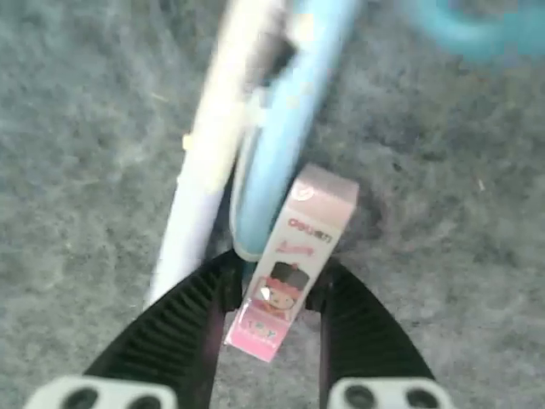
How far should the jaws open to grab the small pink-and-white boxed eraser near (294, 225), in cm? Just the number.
1.6
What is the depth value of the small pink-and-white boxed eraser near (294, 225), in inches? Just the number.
4.0
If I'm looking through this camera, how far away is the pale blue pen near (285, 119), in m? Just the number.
0.094
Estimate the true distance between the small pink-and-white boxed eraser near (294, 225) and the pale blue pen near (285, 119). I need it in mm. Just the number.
27
